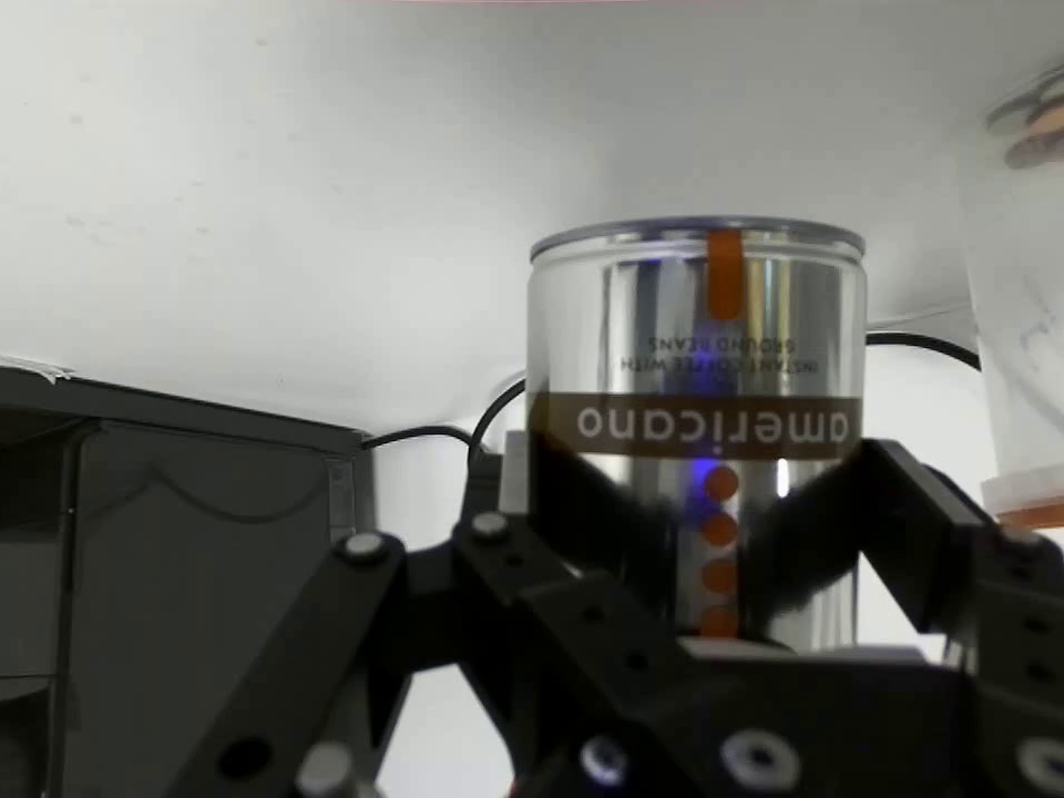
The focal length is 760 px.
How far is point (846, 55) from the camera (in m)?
0.22
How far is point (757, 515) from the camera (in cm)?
13.9
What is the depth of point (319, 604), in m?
0.10
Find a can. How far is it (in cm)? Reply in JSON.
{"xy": [697, 311], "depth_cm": 13.9}
